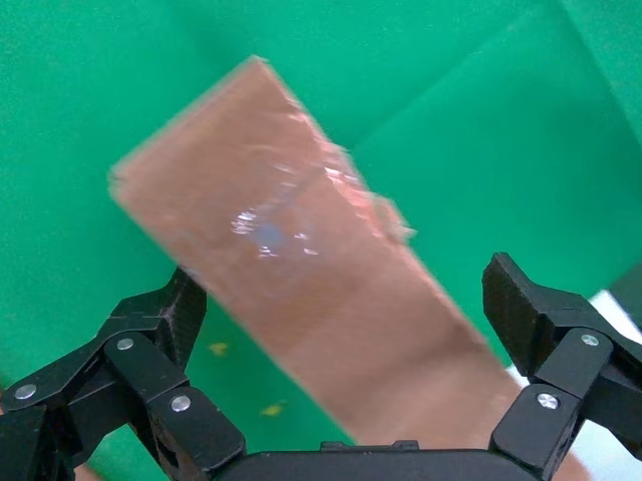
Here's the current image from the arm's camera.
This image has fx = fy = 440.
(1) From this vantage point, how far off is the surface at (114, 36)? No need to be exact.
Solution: 30 cm
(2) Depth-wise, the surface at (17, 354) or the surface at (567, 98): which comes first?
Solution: The surface at (17, 354)
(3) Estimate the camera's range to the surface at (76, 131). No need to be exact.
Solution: 31 cm
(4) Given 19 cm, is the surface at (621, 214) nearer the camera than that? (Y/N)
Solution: N
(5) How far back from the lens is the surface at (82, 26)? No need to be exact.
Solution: 30 cm
